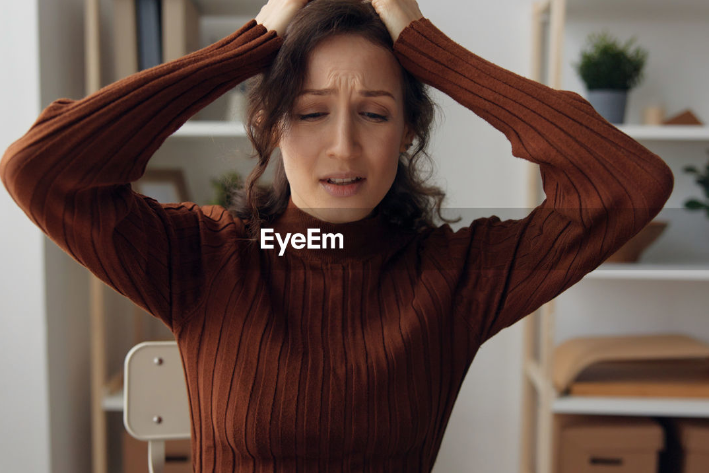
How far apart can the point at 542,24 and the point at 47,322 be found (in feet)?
5.13

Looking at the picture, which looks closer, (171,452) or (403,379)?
(403,379)

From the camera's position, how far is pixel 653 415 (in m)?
1.71

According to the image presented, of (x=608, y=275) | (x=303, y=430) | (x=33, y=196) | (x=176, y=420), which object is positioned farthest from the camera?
(x=608, y=275)

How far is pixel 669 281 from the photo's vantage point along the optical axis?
1.87 m

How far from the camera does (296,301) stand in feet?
2.64

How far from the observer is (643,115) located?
5.61ft

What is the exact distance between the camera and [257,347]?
30.3 inches

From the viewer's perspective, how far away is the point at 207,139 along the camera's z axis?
177cm

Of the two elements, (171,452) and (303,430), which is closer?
(303,430)

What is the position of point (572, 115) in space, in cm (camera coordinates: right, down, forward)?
(25, -14, 72)

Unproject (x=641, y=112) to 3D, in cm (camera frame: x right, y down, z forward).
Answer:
(82, -35, 179)

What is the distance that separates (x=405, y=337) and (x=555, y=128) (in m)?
0.31

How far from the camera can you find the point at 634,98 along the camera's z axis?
1.82 m

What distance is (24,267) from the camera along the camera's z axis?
1.54 m

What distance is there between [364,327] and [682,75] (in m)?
1.50

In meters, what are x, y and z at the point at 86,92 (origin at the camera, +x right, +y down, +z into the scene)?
(-0.71, -0.38, 1.70)

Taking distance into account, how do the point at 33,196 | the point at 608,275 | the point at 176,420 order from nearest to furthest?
the point at 33,196 < the point at 176,420 < the point at 608,275

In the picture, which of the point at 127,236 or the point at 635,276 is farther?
the point at 635,276

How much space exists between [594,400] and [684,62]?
39.5 inches

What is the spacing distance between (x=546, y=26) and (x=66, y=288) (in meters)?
1.52

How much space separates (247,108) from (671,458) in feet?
5.13

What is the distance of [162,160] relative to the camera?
1888 millimetres
